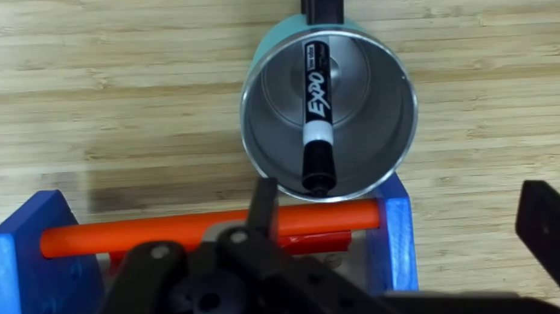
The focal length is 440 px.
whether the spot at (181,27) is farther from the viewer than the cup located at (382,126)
Yes.
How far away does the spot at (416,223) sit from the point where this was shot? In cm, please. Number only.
36.9
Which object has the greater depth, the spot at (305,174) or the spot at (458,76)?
spot at (458,76)
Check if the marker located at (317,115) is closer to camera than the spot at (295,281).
No.
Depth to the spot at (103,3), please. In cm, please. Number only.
30.5
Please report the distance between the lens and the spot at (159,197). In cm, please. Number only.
36.3
